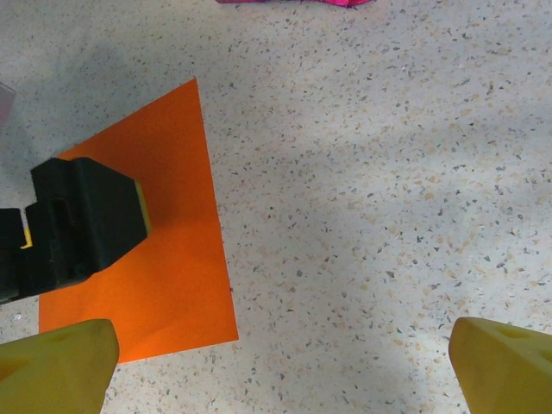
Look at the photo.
Work out how far the point at (x=490, y=220) is from the camera's viewpoint.
1) 6.3 inches 2) 3.6 inches 3) 2.1 inches 4) 10.9 inches
Answer: 1
Can you estimate how far the point at (x=251, y=256) is from the point at (x=490, y=220)?
1) 5.1 inches 2) 9.0 inches
Answer: 1
Please report how much more distance separates the camera from the point at (x=46, y=109) than from the point at (x=190, y=107).
1) 3.5 inches 2) 6.0 inches
Answer: 1
What is the Euclidean distance between the point at (x=293, y=164) and the point at (x=190, y=107)?
1) 4.1 inches 2) 2.8 inches
Answer: 1
camera to the point at (x=287, y=315) distance pls
1) 4.5 inches 2) 1.6 inches 3) 7.6 inches 4) 2.7 inches
Answer: 3
How far is it from the point at (x=387, y=102) over to the point at (x=287, y=315)?
1) 5.3 inches 2) 3.3 inches 3) 13.9 inches 4) 8.6 inches
Answer: 1
Along the viewing direction, how far away is the point at (x=387, y=102)?
1) 5.1 inches 2) 7.6 inches 3) 3.4 inches
Answer: 2
The point at (x=293, y=164) is how far from the camera?
1) 8.3 inches 2) 2.7 inches 3) 4.7 inches 4) 1.5 inches
Answer: 1
